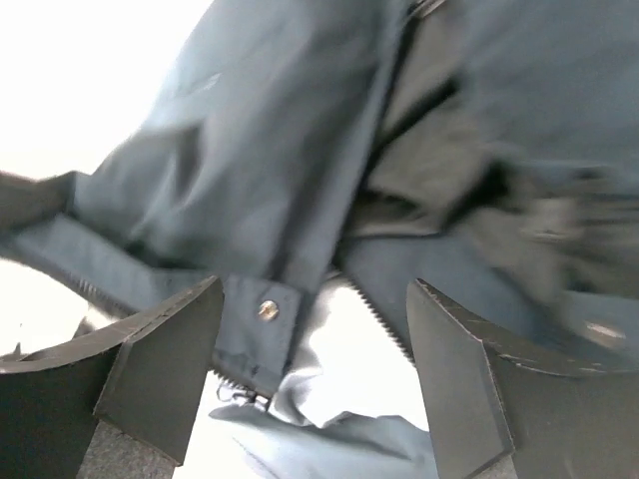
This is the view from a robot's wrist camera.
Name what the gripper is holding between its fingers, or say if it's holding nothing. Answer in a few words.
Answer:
Nothing
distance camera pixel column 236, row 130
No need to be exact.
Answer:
23cm
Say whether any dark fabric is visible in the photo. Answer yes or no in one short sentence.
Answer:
Yes, dark fabric is visible.
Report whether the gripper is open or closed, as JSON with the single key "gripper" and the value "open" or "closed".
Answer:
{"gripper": "open"}
